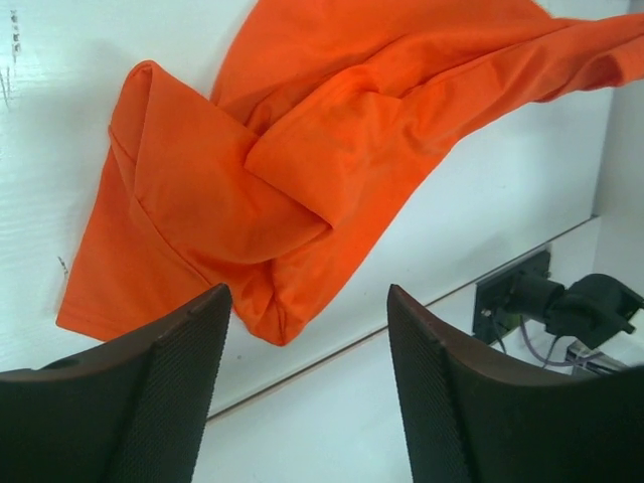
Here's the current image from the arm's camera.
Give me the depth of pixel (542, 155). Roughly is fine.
554 millimetres
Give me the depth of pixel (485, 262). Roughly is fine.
537 millimetres
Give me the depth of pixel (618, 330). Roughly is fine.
458 millimetres
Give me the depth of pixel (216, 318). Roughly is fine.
132 millimetres
